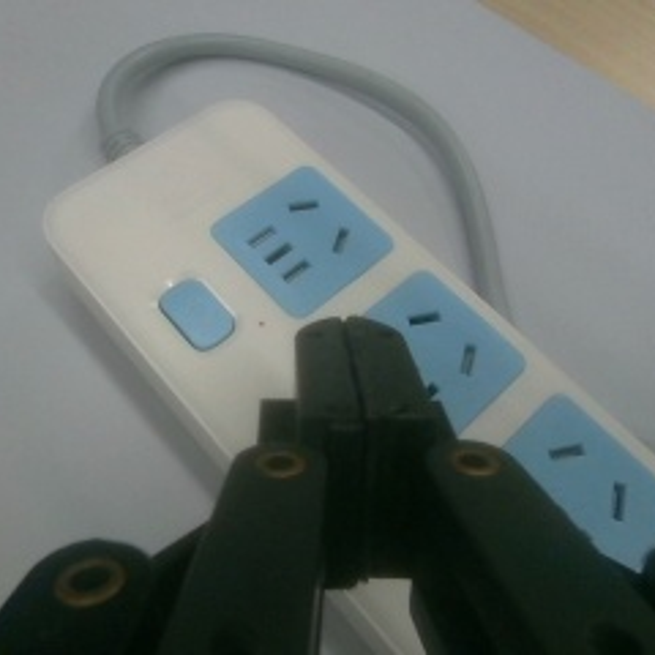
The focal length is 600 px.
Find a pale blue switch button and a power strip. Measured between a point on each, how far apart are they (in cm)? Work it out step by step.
Pale blue switch button: pixel (192, 307), depth ≈ 13.8 cm
Power strip: pixel (222, 241), depth ≈ 14.6 cm
Difference across the image ≈ 1.7 cm
Depth difference = 14.6 - 13.8 = 0.8 cm
Distance = √(difference across the image² + depth difference²) = √(1.7² + 0.8²) = 1.9 cm
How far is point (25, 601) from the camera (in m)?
0.053
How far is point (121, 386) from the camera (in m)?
0.159
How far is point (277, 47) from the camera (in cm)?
21.5
